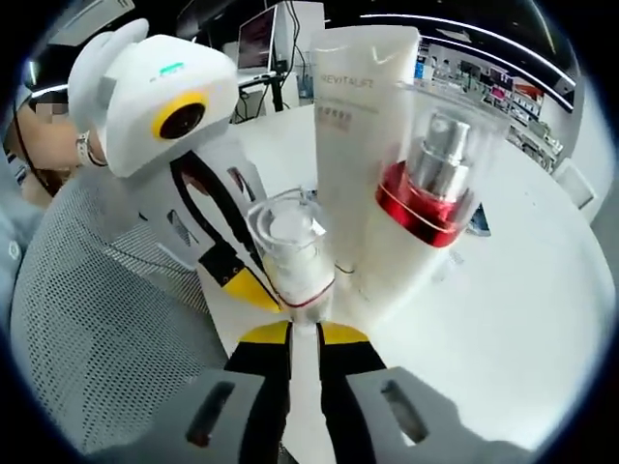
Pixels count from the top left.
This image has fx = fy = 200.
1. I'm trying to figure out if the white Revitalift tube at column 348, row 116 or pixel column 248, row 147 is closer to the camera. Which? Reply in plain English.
In this photo, of the white Revitalift tube at column 348, row 116 and pixel column 248, row 147, the one closer to the camera is the white Revitalift tube at column 348, row 116.
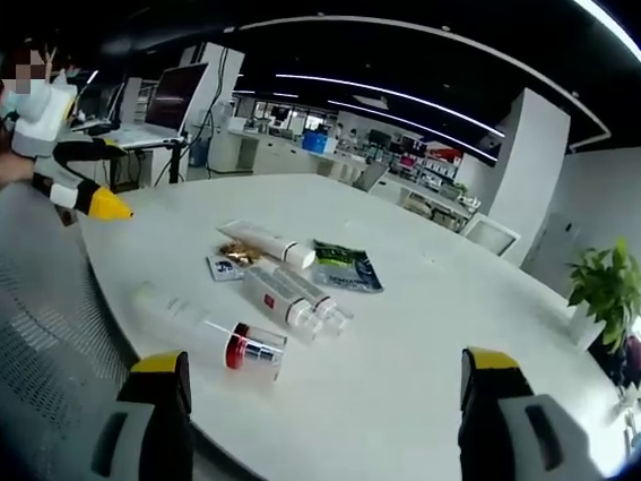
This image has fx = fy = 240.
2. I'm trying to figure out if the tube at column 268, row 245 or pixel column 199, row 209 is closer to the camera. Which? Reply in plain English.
In this photo, of the tube at column 268, row 245 and pixel column 199, row 209, the one closer to the camera is the tube at column 268, row 245.
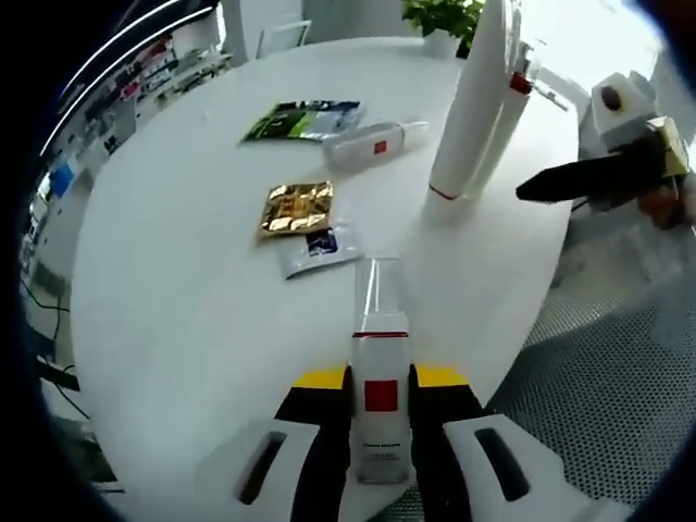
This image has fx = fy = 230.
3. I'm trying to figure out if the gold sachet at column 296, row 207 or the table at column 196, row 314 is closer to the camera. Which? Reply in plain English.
In this photo, of the gold sachet at column 296, row 207 and the table at column 196, row 314, the one closer to the camera is the table.
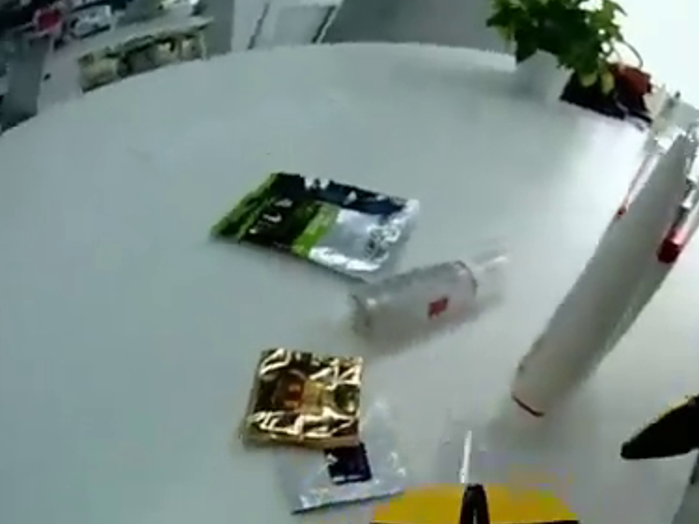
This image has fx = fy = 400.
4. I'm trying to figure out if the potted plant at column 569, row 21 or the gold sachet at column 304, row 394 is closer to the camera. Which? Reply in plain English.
In this photo, of the potted plant at column 569, row 21 and the gold sachet at column 304, row 394, the one closer to the camera is the gold sachet.
